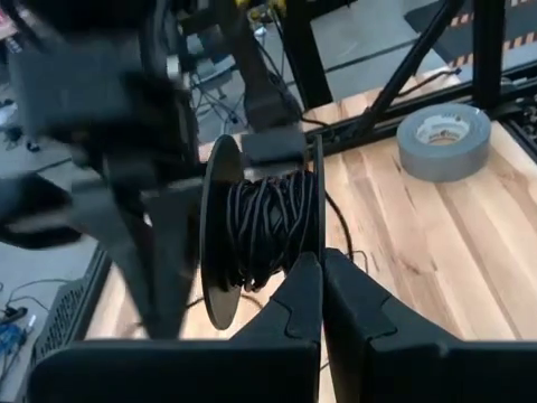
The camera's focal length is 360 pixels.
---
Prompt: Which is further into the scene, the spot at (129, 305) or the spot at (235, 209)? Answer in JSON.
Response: {"estimate": "spot at (129, 305)"}

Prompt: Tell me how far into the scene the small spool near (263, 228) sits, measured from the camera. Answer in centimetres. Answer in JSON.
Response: {"estimate_cm": 12.8}

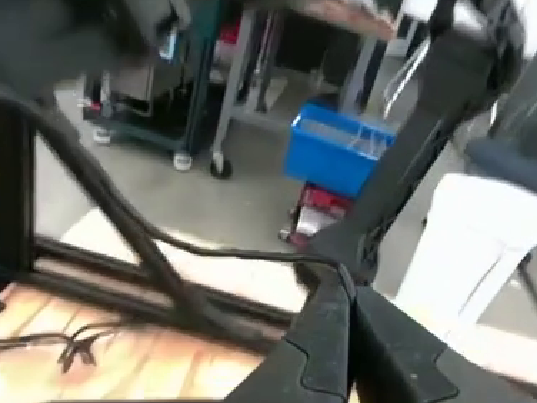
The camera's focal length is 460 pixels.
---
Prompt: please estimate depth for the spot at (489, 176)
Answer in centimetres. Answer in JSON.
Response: {"estimate_cm": 237.5}

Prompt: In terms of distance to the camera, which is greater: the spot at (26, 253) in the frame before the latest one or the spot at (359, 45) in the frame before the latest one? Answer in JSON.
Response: {"estimate": "spot at (359, 45) in the frame before the latest one"}

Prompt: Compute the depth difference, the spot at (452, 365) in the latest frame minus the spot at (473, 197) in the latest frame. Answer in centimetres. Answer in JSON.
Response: {"estimate_cm": -150.9}

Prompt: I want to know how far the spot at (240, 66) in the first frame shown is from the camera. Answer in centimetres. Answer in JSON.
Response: {"estimate_cm": 56.0}

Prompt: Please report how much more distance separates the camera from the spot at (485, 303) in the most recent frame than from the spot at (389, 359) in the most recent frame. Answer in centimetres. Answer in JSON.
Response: {"estimate_cm": 168.7}

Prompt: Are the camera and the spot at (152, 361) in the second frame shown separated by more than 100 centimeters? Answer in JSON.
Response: {"estimate": false}

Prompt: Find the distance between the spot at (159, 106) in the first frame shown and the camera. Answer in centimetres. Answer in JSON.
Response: {"estimate_cm": 17.8}

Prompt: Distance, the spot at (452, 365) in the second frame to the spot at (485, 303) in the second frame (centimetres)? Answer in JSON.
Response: {"estimate_cm": 192.6}

